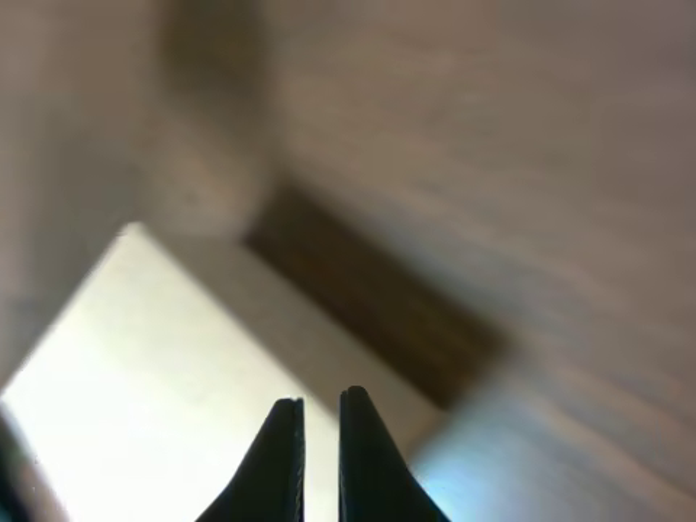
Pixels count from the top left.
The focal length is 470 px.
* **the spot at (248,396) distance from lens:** 22.4cm
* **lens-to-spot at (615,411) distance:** 25.0cm
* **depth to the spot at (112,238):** 42.3cm
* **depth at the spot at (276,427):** 7.7cm
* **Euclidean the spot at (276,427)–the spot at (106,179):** 42.8cm
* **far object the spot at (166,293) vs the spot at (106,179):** The spot at (106,179)
